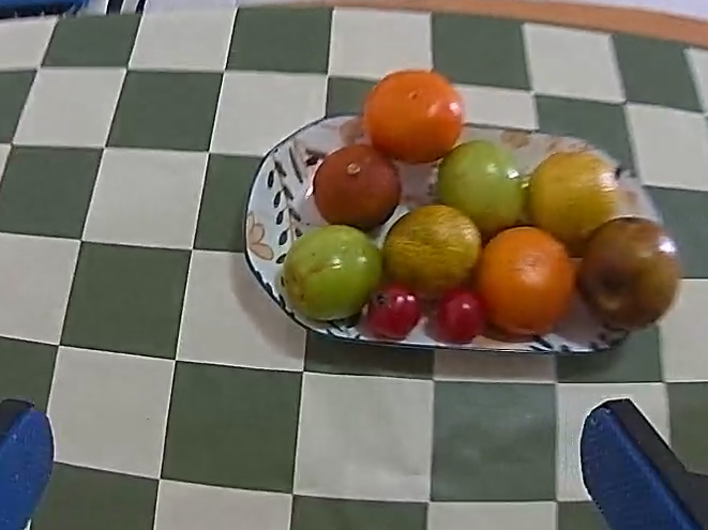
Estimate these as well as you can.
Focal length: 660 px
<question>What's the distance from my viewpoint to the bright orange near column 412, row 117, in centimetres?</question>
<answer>39.7 cm.</answer>
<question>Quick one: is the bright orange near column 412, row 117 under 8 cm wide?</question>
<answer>Yes.</answer>
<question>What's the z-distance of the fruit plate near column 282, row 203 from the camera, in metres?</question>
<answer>0.434 m.</answer>
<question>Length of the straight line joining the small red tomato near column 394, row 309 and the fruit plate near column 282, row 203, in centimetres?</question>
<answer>11.1 cm.</answer>
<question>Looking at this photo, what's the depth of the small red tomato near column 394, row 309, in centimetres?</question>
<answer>36.9 cm.</answer>
